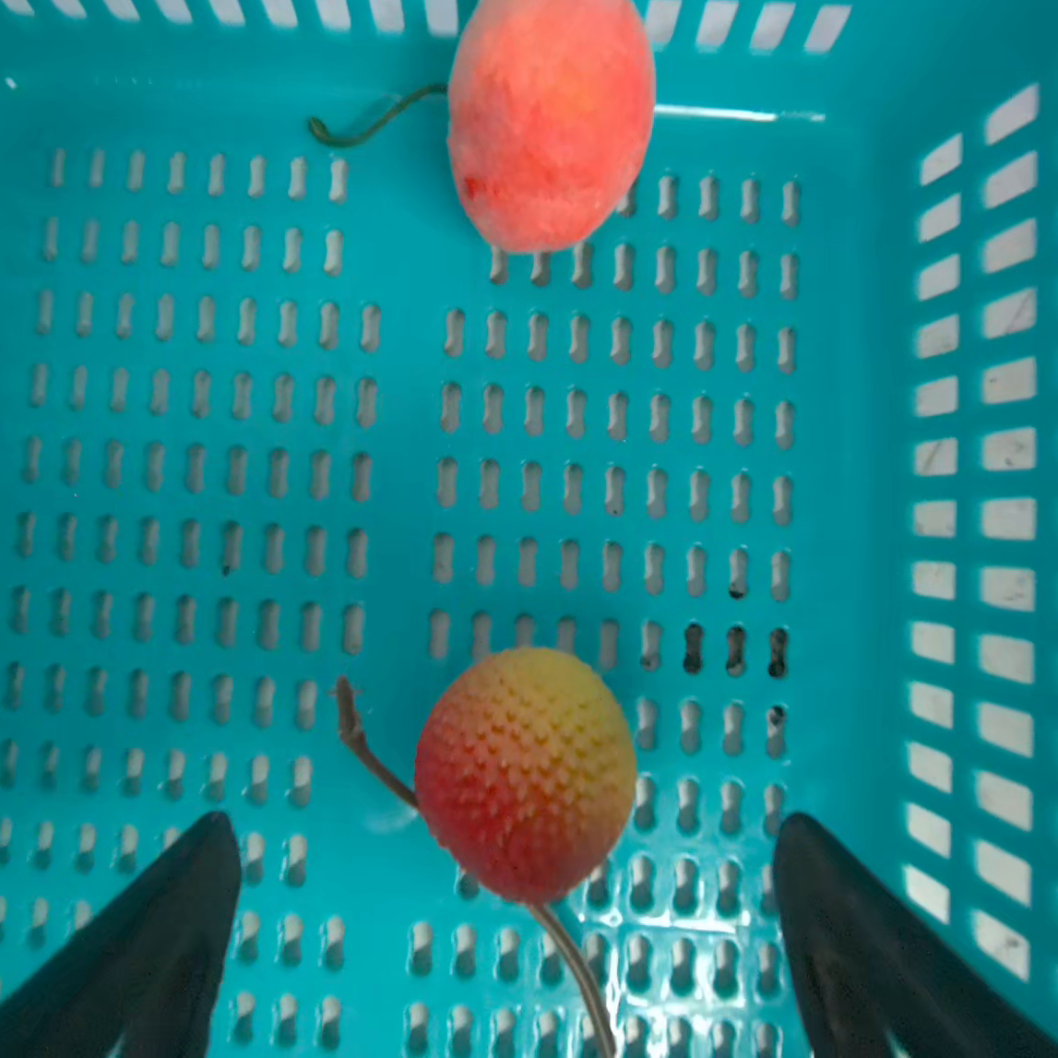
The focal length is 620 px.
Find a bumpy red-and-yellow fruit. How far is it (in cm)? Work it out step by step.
Location: (525, 744)
Endpoints: (447, 849), (610, 692)
Apparent span = √((610 − 447)² + (849 − 692)²) = 226 px
Real span ≈ 3.6 cm
Distance from the camera = focal length × real span ÷ apparent span = 620 × 3.6 ÷ 226 = 9.9 cm
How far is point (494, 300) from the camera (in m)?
0.13
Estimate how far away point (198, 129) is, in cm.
13.5
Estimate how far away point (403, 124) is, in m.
0.14
